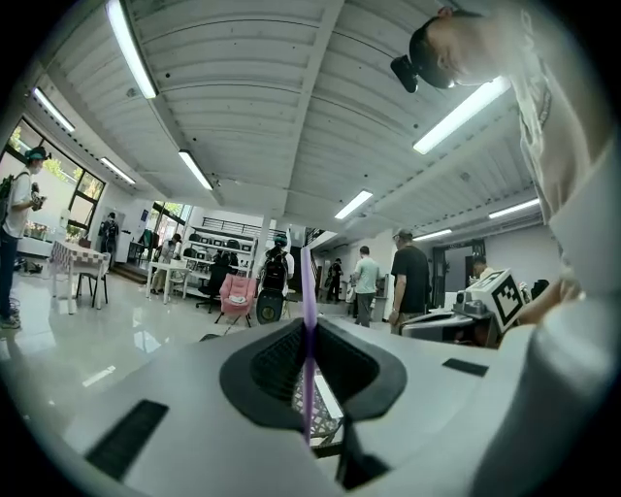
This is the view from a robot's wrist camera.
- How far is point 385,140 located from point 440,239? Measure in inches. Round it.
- About 177 in.
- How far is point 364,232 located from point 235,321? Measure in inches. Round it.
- About 172 in.
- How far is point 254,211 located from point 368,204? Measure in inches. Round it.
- About 123 in.
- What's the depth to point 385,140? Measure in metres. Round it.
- About 1.53 m.
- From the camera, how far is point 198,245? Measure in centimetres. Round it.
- About 321 cm.
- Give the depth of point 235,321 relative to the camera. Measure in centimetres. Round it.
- About 240 cm.
